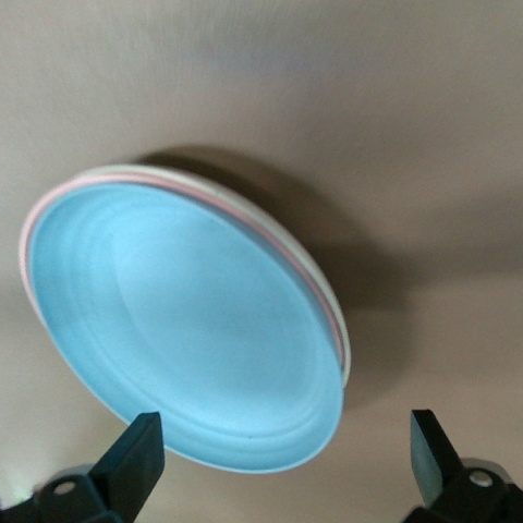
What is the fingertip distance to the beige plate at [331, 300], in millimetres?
~56 millimetres

